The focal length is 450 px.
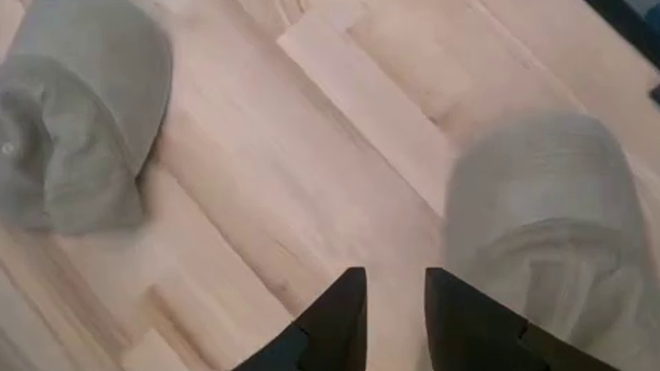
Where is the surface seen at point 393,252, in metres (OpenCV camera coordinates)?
(0.049, 0.051, 0.342)

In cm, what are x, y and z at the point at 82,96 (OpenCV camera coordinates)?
(-18.2, -6.5, 34.7)

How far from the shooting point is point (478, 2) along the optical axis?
0.35 metres

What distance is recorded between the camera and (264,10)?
38.3 cm

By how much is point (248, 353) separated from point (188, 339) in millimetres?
50

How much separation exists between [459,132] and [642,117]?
0.14m

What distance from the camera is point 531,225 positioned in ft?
0.93

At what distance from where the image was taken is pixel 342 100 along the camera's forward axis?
1.192 feet

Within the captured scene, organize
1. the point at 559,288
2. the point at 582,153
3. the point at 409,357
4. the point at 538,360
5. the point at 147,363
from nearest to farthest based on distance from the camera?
the point at 538,360, the point at 559,288, the point at 582,153, the point at 409,357, the point at 147,363

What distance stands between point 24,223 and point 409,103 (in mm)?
329

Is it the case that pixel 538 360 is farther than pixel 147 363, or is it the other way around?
pixel 147 363

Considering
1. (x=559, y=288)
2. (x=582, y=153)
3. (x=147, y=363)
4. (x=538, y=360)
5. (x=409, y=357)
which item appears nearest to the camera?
(x=538, y=360)

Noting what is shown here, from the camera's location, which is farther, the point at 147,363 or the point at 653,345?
the point at 147,363

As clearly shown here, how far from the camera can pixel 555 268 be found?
0.26 meters

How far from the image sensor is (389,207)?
0.35 meters

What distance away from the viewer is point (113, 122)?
13.88 inches

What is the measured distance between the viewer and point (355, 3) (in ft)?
1.22

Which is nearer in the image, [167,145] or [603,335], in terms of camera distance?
[603,335]

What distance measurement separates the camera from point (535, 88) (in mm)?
340

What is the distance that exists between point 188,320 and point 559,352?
344 millimetres

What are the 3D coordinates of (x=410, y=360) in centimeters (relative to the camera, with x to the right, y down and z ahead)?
(6.1, 13.3, 33.0)

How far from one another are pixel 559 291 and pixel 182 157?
29.8 centimetres
